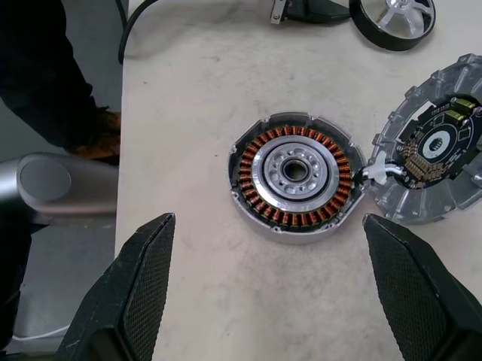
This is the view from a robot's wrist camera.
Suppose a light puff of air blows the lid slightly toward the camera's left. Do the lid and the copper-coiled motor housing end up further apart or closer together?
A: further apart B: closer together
B
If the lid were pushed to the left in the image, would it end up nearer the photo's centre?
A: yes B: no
A
